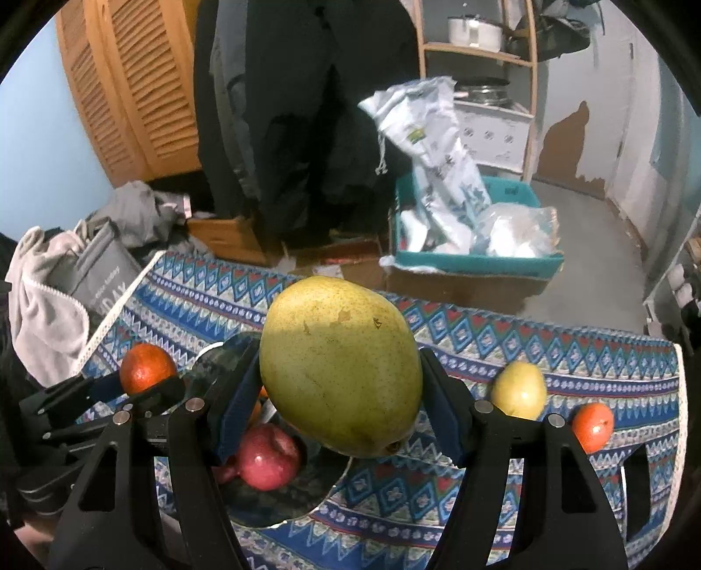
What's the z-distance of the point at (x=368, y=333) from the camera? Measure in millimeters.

83 mm.

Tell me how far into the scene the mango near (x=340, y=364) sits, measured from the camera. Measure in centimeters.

8.0 cm.

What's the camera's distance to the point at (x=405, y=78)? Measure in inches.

18.2 in.

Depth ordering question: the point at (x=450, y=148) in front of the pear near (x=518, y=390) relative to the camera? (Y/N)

N.

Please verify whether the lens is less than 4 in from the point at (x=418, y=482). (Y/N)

N.

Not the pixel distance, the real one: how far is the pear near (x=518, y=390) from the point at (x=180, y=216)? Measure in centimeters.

107.6 cm.

